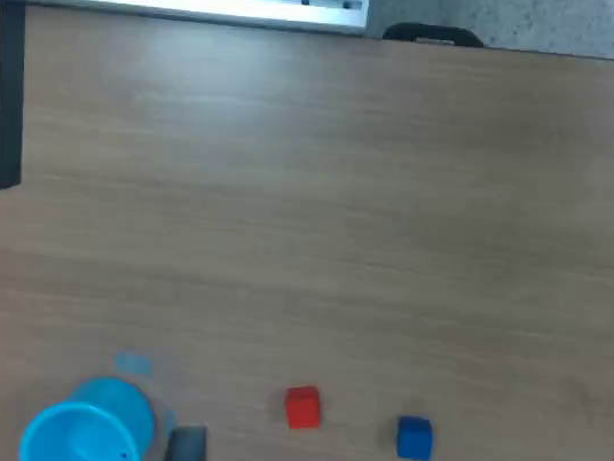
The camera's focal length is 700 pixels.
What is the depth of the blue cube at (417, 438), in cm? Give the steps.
True size ~ 3.0 cm
Edge pixels: (395, 436), (433, 440)
Size in the image = sqrt((433 - 395)**2 + (440 - 436)**2) = 38 px
Depth = focal length * true size / size in the image = 700 * 3.0 / 38 = 55.3 cm
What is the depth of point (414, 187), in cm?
56.7
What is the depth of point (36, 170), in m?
0.603
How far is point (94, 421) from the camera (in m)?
0.630
